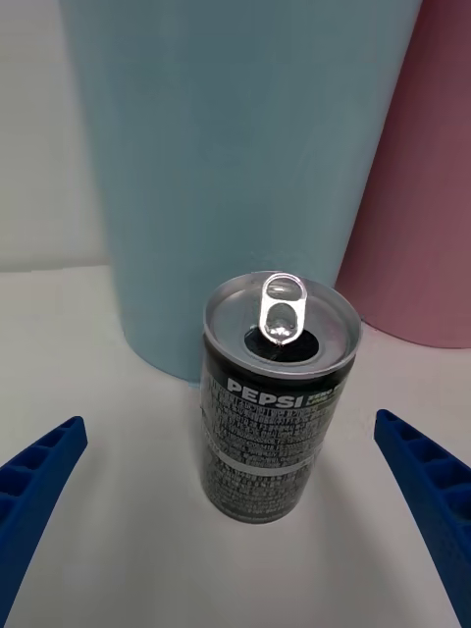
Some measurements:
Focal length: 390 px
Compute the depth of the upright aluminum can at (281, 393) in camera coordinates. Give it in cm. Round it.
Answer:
Looks like 11 cm.
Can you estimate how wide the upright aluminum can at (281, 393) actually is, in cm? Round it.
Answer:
5 cm, roughly.
